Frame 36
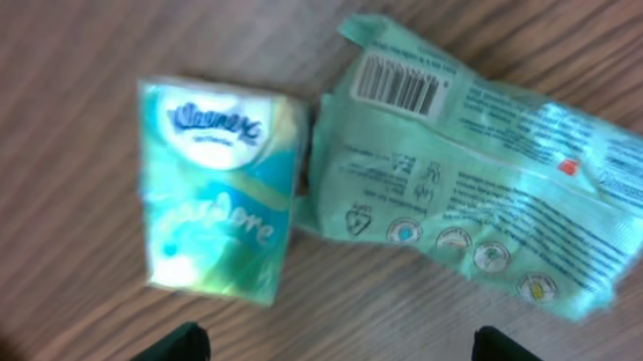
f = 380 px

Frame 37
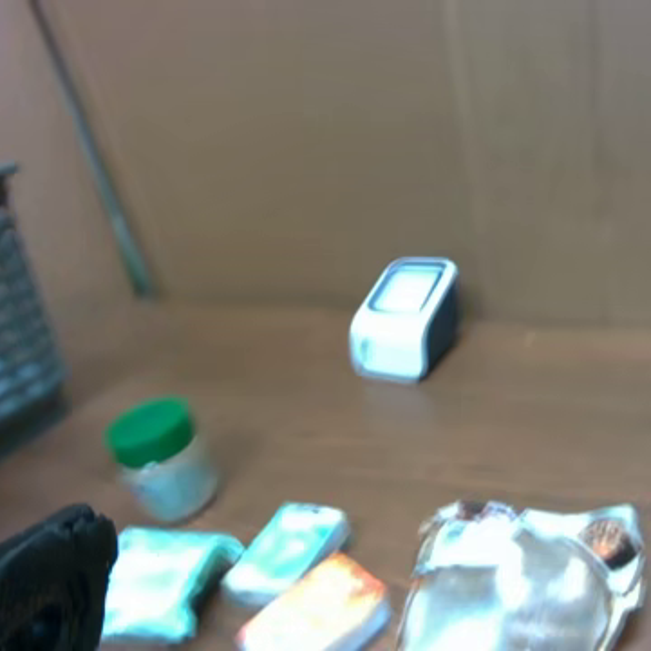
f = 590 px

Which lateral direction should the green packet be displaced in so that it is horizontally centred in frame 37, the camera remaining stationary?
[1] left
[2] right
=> [2] right
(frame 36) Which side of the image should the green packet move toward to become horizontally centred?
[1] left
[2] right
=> [1] left
